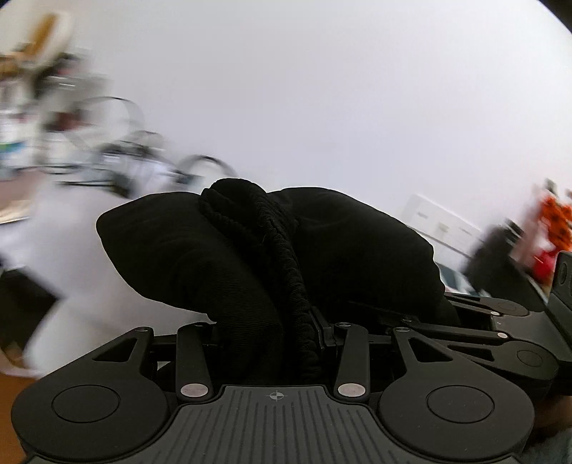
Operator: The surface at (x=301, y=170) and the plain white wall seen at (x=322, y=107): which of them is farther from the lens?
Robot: the surface at (x=301, y=170)
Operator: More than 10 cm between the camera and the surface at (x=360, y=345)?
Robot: no
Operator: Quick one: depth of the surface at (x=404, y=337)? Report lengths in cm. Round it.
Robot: 8 cm
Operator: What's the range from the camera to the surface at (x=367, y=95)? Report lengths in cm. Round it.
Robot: 53 cm
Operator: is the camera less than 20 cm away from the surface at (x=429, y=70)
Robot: no
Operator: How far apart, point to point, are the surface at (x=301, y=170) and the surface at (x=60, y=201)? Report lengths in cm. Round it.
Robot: 55 cm
